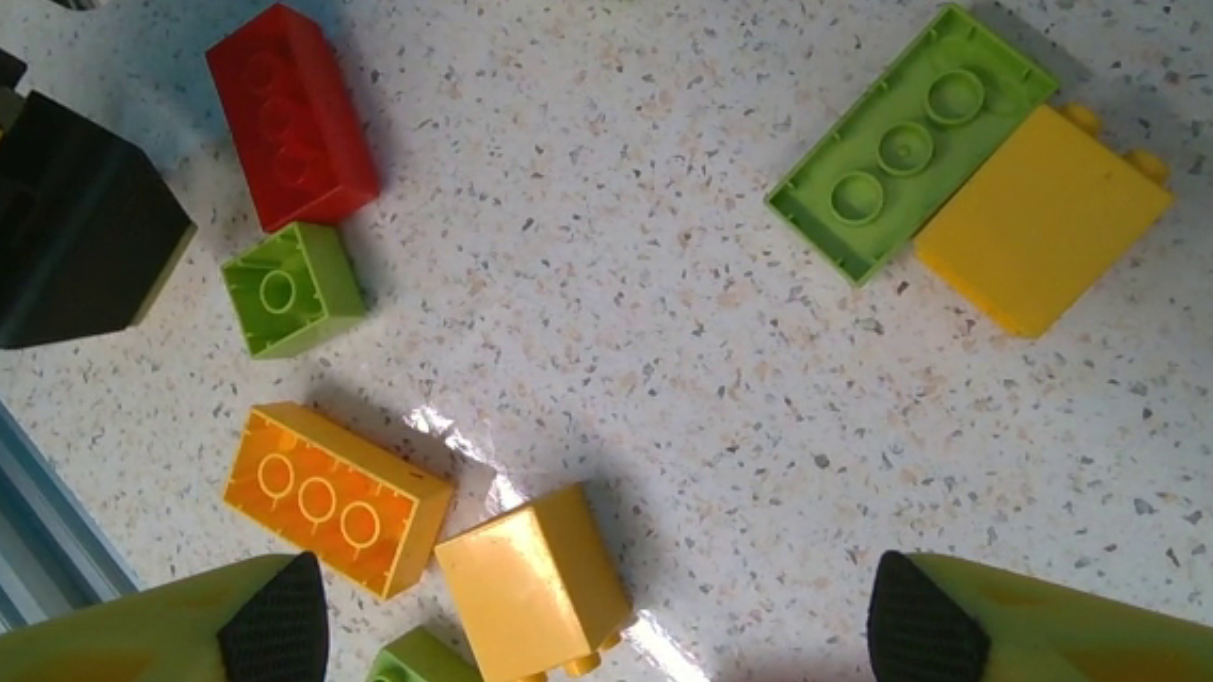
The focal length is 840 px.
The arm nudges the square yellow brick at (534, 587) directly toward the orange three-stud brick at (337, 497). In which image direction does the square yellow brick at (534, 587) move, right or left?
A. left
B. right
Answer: A
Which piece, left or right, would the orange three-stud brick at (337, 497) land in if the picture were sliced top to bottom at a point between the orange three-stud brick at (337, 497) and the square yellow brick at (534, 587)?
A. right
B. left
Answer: B
